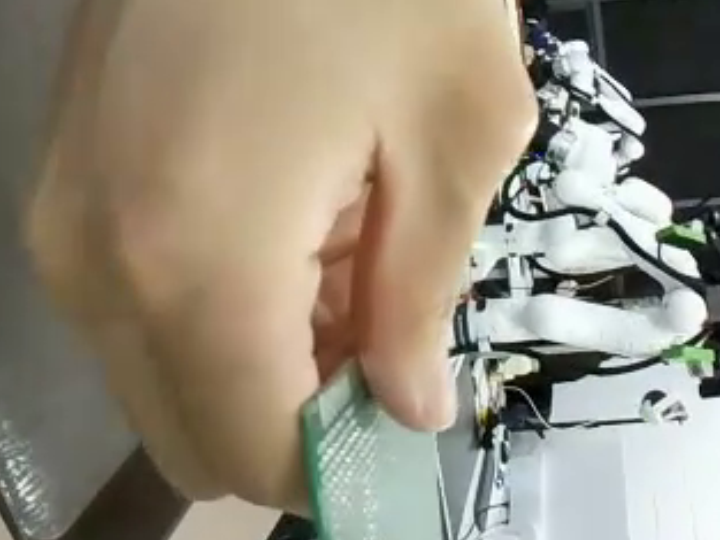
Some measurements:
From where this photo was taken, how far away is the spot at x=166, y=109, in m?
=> About 0.132 m from the camera.
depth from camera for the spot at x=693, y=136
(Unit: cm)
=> It's about 539.0 cm away.
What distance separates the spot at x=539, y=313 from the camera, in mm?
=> Estimated at 1930 mm.
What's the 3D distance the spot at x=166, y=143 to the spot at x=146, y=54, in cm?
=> Estimated: 1.6 cm.
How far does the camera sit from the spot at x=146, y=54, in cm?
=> Somewhere near 13.2 cm.
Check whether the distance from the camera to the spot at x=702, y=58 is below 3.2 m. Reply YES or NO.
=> NO
